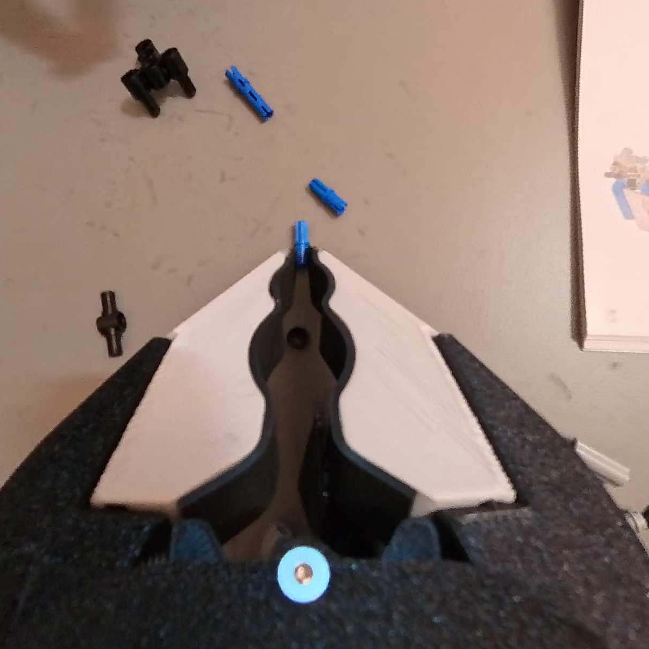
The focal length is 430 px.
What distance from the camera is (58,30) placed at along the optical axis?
0.17 metres

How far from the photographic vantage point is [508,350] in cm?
14.6

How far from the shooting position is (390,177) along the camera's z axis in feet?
0.50

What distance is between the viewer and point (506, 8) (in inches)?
5.91

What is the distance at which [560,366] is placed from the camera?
0.14m

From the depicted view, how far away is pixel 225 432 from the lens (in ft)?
0.24

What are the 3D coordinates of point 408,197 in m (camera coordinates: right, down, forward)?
(0.029, -0.046, 0.151)

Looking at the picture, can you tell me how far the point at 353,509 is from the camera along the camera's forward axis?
0.254ft

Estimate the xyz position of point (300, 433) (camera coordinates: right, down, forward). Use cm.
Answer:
(-0.9, 3.6, 15.1)

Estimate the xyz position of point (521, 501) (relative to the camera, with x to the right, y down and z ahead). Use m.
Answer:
(0.029, 0.025, 0.067)

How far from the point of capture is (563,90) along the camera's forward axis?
14.7 centimetres

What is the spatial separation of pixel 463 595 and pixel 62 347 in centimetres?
16.0

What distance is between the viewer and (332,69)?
156mm
